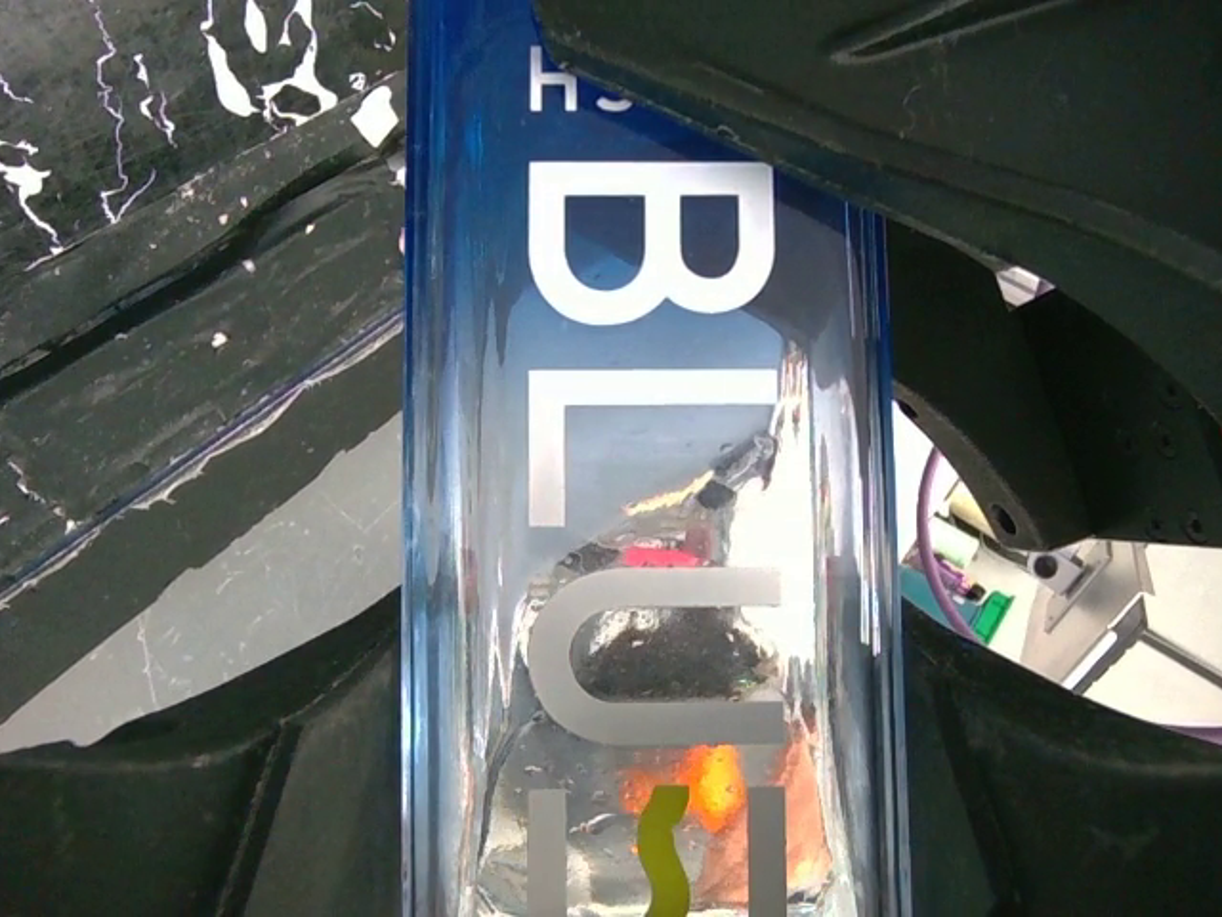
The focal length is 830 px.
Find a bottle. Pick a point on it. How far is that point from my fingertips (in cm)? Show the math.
Where the fingertips would meet: pixel (651, 565), depth ≈ 14.9 cm
Bottle: pixel (653, 765), depth ≈ 8.7 cm
Forward = object depth - fingertip depth = 8.7 - 14.9 = -6.2 cm
Right of the fingertips ≈ 0.1 cm
Down from the fingertips ≈ 1.4 cm
Total distance = sqrt(forward^2 + right^2 + down^2) = sqrt((-6.2)^2 + 0.1^2 + 1.4^2) = 6.4 cm
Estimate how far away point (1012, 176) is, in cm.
8.6
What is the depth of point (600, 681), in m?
0.088
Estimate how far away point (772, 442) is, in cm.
9.2
